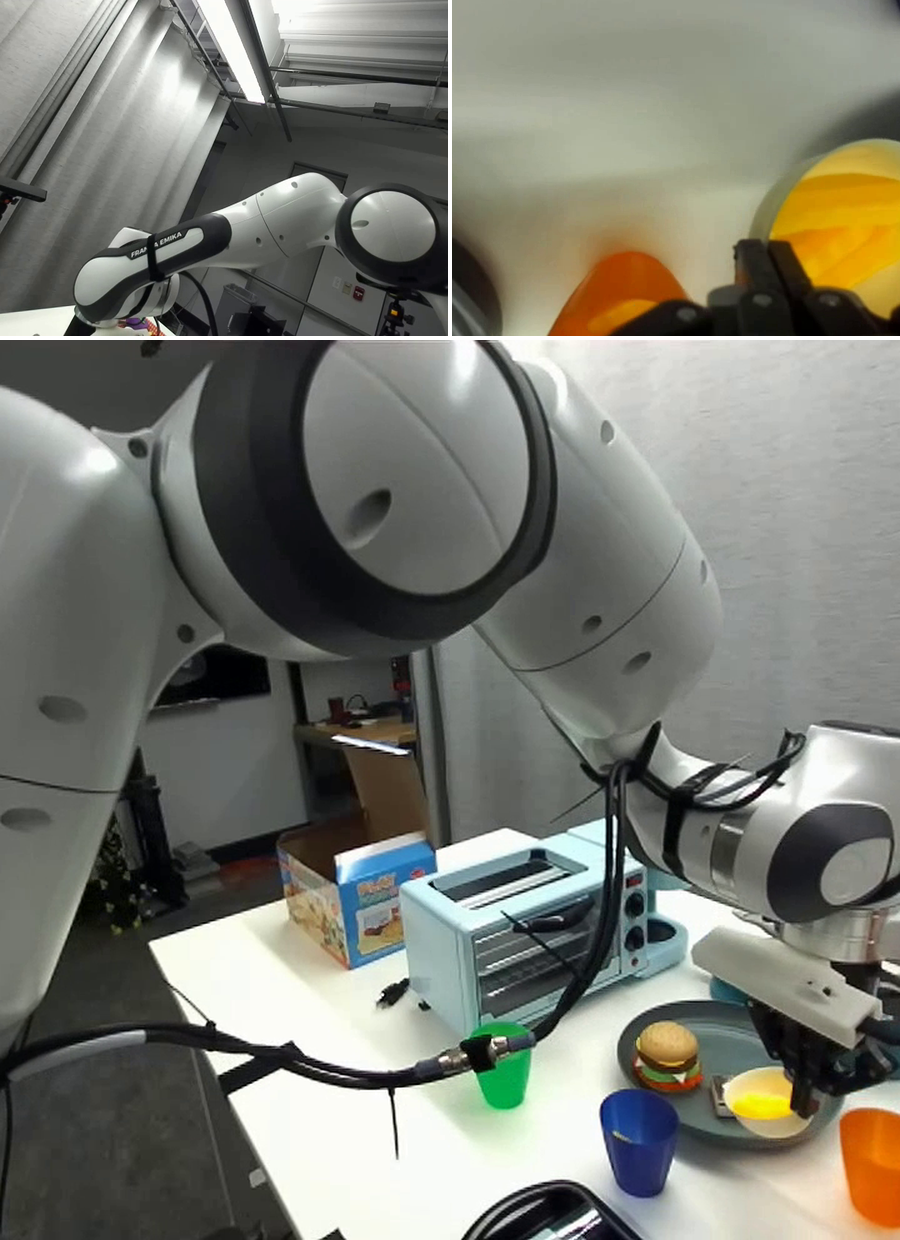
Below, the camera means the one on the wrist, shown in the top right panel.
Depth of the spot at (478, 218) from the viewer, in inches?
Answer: 11.0 in.
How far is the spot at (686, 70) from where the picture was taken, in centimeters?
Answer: 27.0 cm.
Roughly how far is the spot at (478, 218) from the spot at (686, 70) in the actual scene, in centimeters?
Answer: 13.1 cm.
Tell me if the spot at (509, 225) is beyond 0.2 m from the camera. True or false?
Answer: True.
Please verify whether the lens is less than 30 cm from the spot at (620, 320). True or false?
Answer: True.
